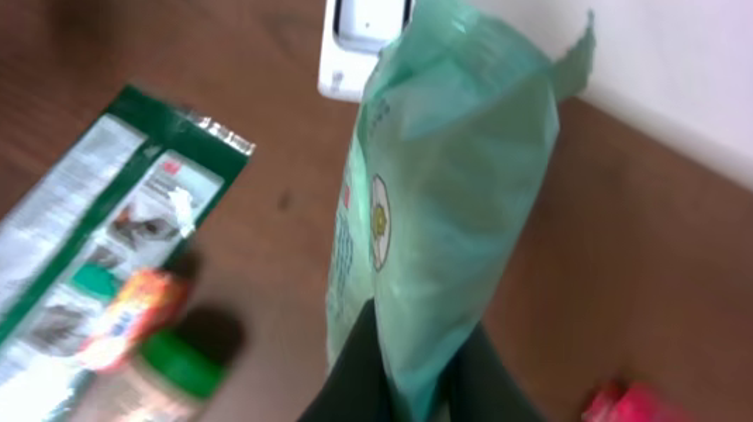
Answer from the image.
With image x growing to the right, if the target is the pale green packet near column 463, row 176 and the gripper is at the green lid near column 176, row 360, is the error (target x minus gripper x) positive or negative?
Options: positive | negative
positive
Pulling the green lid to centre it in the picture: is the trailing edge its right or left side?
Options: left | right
left
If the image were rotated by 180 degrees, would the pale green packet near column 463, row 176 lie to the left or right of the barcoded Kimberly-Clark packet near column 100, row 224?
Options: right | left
left
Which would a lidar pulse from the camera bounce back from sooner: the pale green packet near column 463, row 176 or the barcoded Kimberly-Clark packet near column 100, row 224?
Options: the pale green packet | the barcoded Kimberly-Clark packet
the pale green packet
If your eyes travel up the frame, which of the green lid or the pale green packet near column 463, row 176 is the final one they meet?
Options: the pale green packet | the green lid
the pale green packet
